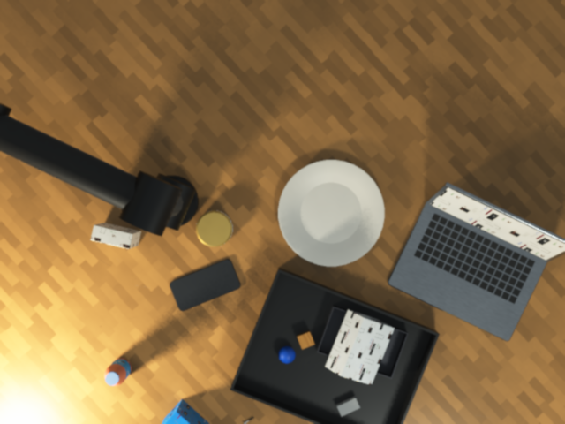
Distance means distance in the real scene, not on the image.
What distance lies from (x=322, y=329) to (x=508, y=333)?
43.7 centimetres

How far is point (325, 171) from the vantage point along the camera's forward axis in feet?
9.098

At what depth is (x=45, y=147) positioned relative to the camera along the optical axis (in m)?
2.361

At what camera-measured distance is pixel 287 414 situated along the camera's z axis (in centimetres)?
279.9

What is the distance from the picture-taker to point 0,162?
2.786 m

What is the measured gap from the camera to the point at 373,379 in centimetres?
279.4

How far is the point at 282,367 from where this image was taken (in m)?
2.793

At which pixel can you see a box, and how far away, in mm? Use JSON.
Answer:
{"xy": [116, 235], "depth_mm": 2629}

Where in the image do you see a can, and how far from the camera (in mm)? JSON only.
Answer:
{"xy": [214, 229], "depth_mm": 2754}

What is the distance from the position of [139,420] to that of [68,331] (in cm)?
26.9

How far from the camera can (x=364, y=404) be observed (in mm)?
2795

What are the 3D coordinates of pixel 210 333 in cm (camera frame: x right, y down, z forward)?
(-17.0, 28.7, 279.5)

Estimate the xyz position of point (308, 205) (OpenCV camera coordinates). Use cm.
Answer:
(6.1, -1.6, 278.4)

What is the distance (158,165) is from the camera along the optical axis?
109.67 inches

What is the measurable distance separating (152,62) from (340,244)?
616 mm

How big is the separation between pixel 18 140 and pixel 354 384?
0.988 metres
